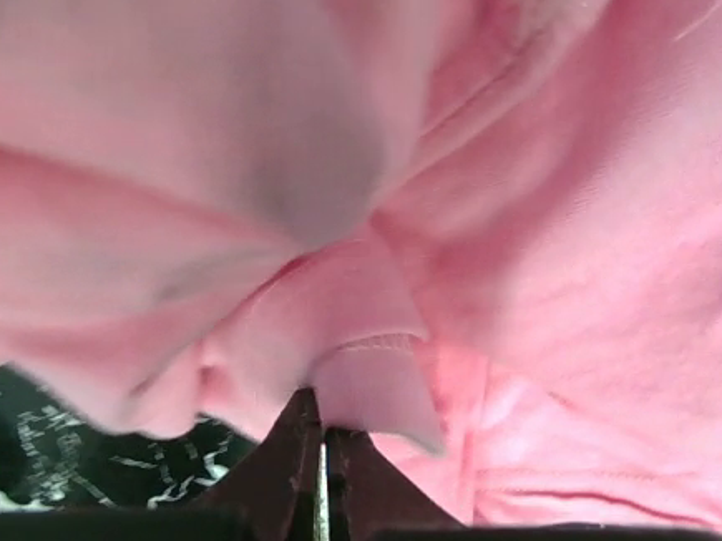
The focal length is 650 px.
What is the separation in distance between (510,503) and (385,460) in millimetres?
112

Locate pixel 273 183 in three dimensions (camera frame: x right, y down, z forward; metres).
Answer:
(-0.017, -0.017, 0.126)

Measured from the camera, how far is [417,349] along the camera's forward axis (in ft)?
0.493

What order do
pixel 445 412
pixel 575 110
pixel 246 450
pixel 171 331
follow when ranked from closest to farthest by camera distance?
pixel 575 110 < pixel 171 331 < pixel 445 412 < pixel 246 450

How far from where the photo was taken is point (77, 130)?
0.383 feet

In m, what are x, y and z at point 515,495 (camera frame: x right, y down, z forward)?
(0.047, 0.068, 0.193)

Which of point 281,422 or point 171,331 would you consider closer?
point 281,422

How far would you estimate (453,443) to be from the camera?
0.178 metres

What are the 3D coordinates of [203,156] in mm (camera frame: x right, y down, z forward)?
(-29, -21, 121)

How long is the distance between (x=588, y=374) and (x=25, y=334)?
0.124 m

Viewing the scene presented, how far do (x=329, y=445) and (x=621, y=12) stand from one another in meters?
0.084

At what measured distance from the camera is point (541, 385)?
151 mm

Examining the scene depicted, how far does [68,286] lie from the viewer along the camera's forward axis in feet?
0.416

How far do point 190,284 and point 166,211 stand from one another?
0.055 ft

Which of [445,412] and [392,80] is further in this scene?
[445,412]

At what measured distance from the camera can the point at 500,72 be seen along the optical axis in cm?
11.1

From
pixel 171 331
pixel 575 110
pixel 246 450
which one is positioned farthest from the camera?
pixel 246 450

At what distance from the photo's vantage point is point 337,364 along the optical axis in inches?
5.37

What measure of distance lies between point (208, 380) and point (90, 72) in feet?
0.304

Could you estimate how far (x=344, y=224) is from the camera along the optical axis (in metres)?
0.133

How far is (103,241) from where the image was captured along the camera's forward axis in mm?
124

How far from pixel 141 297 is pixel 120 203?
0.020 meters

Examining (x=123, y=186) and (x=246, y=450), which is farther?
(x=246, y=450)
